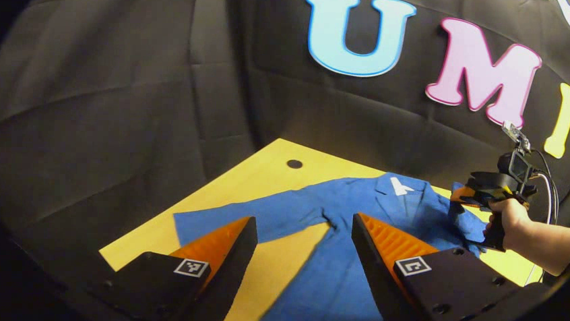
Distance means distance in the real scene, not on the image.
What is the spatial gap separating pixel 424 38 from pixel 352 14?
0.780 feet

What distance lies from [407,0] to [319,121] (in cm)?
56.5

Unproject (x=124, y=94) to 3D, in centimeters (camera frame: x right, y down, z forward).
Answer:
(-56.9, -23.8, 56.8)

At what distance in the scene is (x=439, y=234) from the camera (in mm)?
417

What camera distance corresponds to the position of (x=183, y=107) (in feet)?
2.545

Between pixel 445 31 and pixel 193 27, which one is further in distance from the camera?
pixel 193 27

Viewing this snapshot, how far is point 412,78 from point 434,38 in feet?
0.555

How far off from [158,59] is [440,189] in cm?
116.7

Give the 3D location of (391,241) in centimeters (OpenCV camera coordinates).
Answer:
(5.9, 5.4, 10.4)

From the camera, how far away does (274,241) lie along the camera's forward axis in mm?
413

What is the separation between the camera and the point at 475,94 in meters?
0.421

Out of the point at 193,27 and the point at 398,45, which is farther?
the point at 193,27

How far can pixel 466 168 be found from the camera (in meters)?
0.543

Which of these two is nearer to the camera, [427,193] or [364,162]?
[427,193]

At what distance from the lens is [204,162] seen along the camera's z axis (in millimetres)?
937

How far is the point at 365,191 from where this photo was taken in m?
0.574

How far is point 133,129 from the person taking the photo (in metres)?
0.638

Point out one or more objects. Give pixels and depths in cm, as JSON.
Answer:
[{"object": "yellow table", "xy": [269, 162], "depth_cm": 68.2}]
